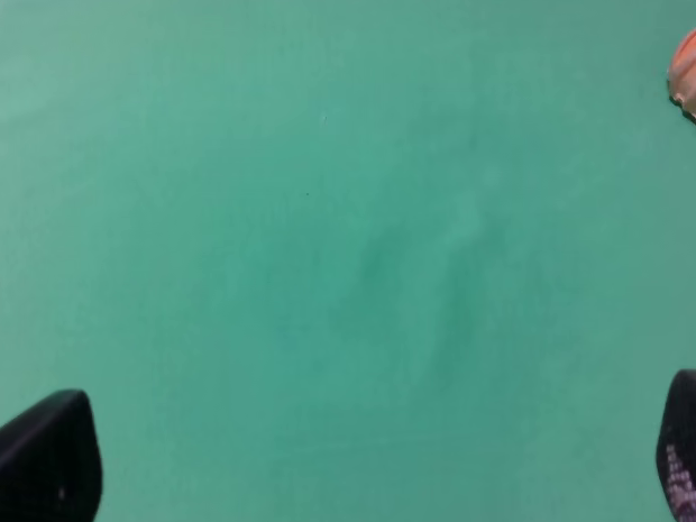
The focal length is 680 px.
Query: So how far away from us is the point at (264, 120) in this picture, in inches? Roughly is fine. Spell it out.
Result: Seventeen inches.
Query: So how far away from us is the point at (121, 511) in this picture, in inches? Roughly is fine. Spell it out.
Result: Thirteen inches.
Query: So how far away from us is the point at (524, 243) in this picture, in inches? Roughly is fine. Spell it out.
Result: Sixteen inches.
